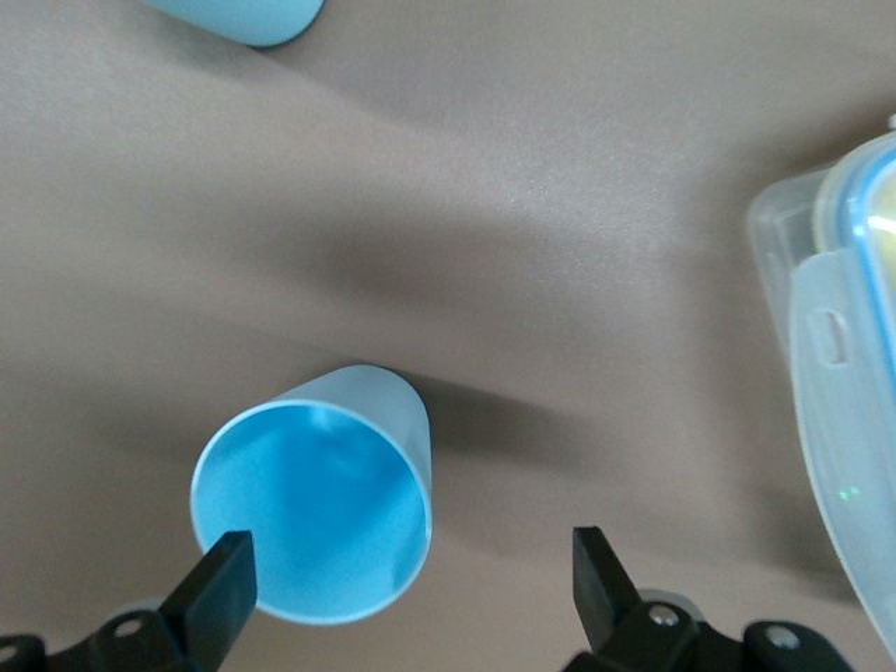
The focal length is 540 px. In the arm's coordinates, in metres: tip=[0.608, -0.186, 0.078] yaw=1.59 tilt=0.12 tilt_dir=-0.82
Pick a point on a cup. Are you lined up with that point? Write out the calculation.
Cup: pixel (322, 469)
Spot straight below the gripper: (421, 512)
Gap right in the picture ≈ -0.052 m
Gap up in the picture ≈ -0.013 m (measured parallel to the ground, though from here the point appears above the landing spot)
Picture right, in the arm's axes = (cos(yaw), sin(yaw)) = (cos(1.59), sin(1.59)) = (-0.019, 1.000)
Picture up, in the arm's axes = (-sin(yaw), cos(yaw)) = (-1.000, -0.019)
Move = gap right × picture right + gap up × picture up = -0.052 × (-0.019, 1.000) + (-0.013) × (-1.000, -0.019) = (0.014, -0.052) m
Target = tip + move = (0.608, -0.186) + (0.014, -0.052) = (0.622, -0.238) m
Length of the move = √(0.014² + (-0.052)²) = 0.054 m
Lined up (within 0.02 m)? 0.054 ≥ 0.02, so no
